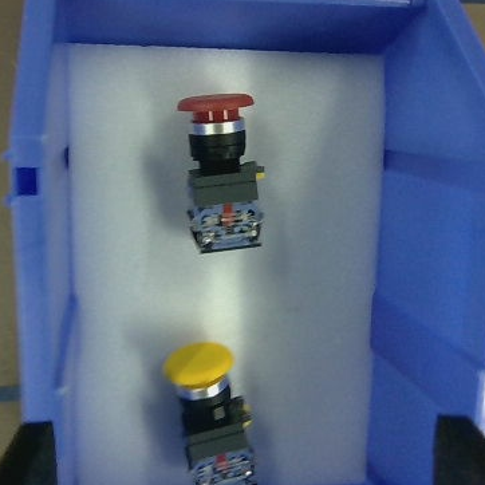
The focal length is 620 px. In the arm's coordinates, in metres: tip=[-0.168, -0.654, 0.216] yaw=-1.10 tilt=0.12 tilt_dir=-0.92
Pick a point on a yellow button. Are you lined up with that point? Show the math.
Yellow button: pixel (194, 366)
Going straight down, the gripper lands at: (177, 284)
Error right in the image: about 0.006 m
Error up in the image: about -0.041 m
Image right, in the arm's axes = (cos(yaw), sin(yaw)) = (cos(-1.10), sin(-1.10)) = (0.454, -0.891)
Image up, in the arm's axes = (-sin(yaw), cos(yaw)) = (0.891, 0.454)
Move = error right * image right + error up * image up = 0.006 * (0.454, -0.891) + (-0.041) * (0.891, 0.454) = (-0.034, -0.024) m
Target = tip + move = (-0.168, -0.654) + (-0.034, -0.024) = (-0.202, -0.678) m
Distance to move = sqrt((-0.034)^2 + (-0.024)^2) = 0.042 m
Lined up (within 0.02 m)? 0.042 >= 0.02, so no
